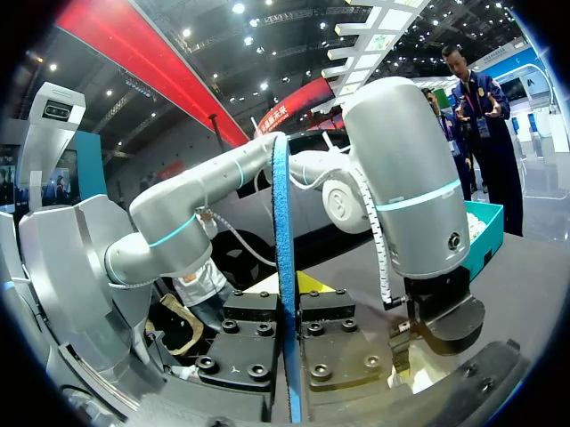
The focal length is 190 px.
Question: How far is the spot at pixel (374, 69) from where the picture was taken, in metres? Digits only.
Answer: 5.409

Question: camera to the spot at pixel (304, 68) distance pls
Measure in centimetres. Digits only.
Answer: 526.1

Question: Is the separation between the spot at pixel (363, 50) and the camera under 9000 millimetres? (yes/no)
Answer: Yes.

